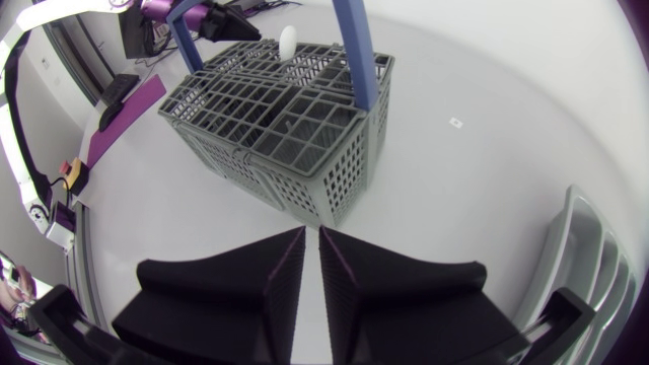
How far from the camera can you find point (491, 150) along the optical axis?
245 mm

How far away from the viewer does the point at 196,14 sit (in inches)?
9.25

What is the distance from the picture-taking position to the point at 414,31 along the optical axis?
45.2 cm

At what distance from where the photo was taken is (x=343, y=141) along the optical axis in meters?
0.143

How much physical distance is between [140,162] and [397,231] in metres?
0.459

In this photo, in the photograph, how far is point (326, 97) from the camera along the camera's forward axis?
0.541 feet

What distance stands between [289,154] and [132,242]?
316 millimetres

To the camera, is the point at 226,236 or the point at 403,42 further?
the point at 403,42

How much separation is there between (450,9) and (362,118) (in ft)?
1.565

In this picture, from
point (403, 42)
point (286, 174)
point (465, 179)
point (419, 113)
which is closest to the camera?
point (286, 174)

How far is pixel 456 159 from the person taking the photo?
0.249m

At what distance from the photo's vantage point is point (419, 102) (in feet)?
1.023

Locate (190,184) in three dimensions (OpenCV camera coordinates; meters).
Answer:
(-0.183, 0.019, 0.303)

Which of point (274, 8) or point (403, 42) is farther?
point (274, 8)

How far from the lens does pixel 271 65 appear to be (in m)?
0.206

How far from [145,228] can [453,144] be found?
0.456 metres

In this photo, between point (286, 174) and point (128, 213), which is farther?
point (128, 213)

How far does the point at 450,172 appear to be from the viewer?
0.792ft

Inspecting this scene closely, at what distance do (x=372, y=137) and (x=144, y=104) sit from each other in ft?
2.078

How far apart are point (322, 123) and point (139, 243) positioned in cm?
32.5

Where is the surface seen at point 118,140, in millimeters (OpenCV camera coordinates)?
(-522, -81, 441)

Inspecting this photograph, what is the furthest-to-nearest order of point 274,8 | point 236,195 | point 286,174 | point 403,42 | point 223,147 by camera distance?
point 274,8, point 403,42, point 236,195, point 223,147, point 286,174

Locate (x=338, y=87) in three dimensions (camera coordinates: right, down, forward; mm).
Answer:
(18, -64, 169)
